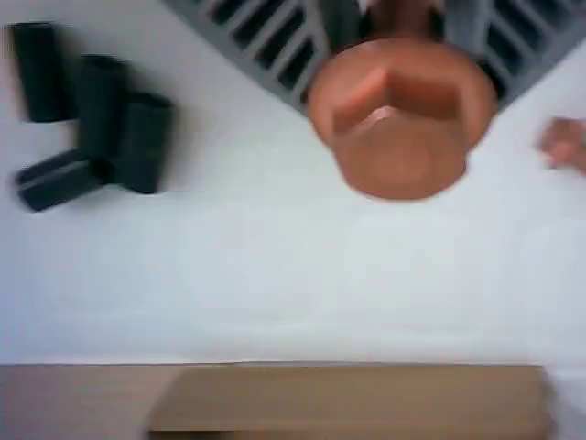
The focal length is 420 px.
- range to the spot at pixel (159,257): 0.288 m
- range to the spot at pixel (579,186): 0.308 m
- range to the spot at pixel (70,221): 0.284 m
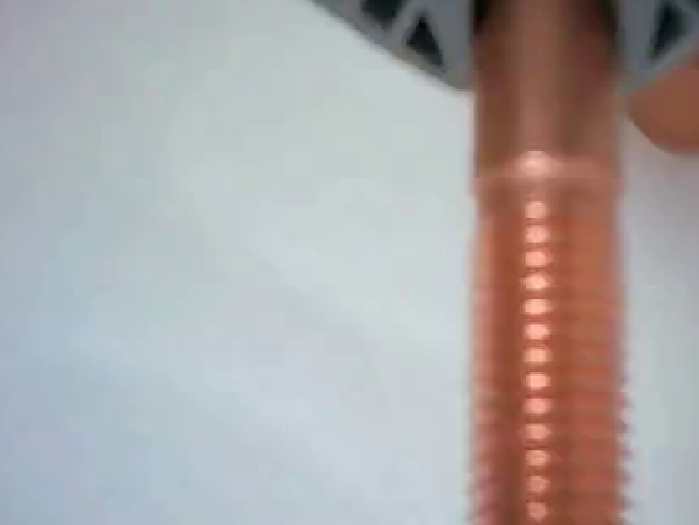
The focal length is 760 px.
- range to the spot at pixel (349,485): 0.219 m
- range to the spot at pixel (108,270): 0.195 m
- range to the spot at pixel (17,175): 0.185 m
